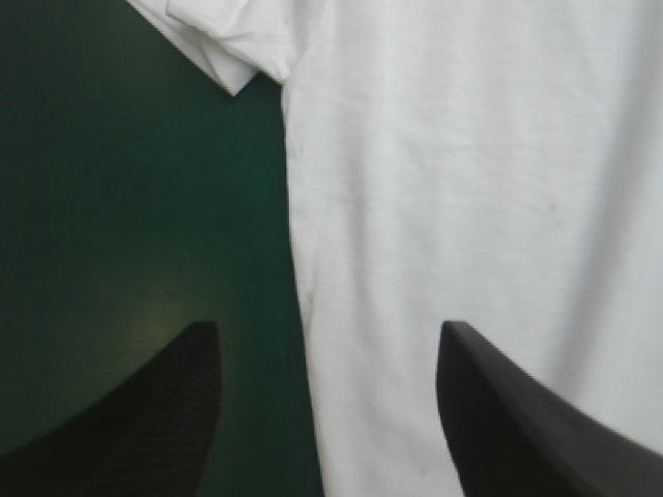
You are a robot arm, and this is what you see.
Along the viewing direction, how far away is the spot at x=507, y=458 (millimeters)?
Approx. 80 millimeters.
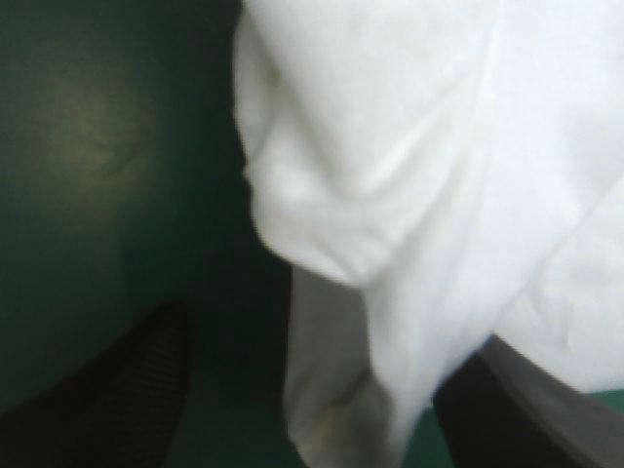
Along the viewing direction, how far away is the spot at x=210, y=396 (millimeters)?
Approx. 126 millimeters.
